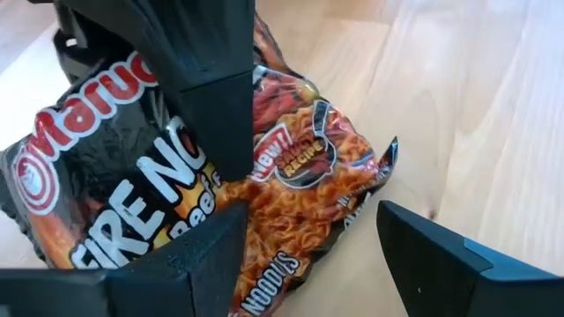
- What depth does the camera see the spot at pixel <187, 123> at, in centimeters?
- approximately 9.3 centimeters
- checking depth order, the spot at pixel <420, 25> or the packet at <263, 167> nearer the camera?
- the packet at <263, 167>
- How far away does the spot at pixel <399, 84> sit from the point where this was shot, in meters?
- approximately 0.158 meters
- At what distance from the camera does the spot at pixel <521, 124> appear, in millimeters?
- approximately 136 millimeters
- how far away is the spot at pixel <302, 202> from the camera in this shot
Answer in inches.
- approximately 4.2 inches
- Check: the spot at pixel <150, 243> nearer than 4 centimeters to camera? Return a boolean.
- false
